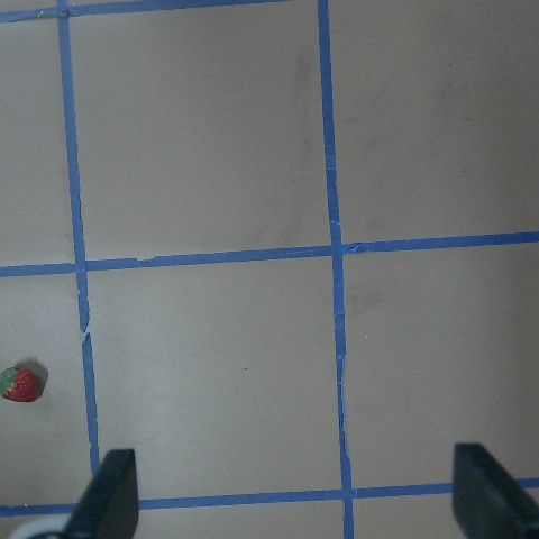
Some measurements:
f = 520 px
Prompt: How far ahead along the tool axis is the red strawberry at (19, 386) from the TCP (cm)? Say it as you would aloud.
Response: Thirty-one centimetres.

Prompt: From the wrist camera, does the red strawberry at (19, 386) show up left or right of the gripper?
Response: Left.

